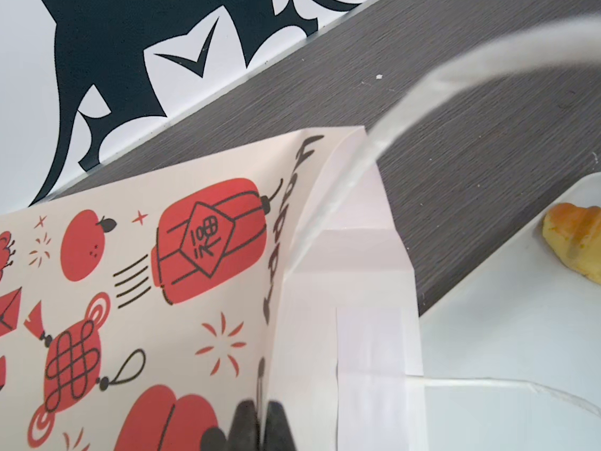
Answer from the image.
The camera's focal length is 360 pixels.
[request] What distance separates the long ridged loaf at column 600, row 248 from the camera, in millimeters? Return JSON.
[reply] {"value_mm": 279}
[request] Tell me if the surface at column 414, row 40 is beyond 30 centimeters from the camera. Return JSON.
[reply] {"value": true}
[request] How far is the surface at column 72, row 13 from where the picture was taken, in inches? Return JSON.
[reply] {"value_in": 12}
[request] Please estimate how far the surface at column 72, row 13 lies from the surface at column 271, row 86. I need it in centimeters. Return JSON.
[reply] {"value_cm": 22}
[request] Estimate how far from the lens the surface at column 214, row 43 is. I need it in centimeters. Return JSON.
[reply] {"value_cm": 42}
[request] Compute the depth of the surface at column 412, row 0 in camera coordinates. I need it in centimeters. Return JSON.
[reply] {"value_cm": 48}
